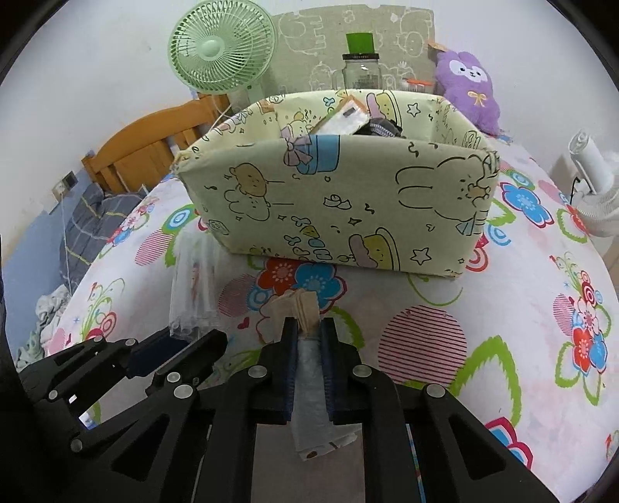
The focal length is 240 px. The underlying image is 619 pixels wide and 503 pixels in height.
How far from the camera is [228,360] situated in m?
0.14

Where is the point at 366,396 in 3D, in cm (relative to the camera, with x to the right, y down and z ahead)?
(2.0, 4.4, 7.0)

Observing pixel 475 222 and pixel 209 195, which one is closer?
pixel 475 222

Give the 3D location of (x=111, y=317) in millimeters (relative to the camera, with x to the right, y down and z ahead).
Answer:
(-207, 55, 184)

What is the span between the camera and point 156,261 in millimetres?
225

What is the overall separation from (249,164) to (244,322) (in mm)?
104

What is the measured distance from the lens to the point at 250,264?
19.5cm

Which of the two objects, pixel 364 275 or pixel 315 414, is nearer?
pixel 315 414

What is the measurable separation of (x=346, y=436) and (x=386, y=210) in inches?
4.60

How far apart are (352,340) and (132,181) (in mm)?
1142

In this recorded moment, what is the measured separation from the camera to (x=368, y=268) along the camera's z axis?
171mm

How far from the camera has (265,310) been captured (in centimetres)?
16.4

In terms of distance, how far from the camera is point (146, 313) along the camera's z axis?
0.18 metres

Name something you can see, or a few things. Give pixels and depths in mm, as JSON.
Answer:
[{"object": "folded tan-and-white cloth", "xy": [296, 306], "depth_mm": 132}]

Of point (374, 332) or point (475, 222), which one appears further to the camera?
point (374, 332)

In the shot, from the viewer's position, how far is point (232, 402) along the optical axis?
6.2cm

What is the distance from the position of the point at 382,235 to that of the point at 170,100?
80.8 cm

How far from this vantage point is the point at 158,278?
0.679ft
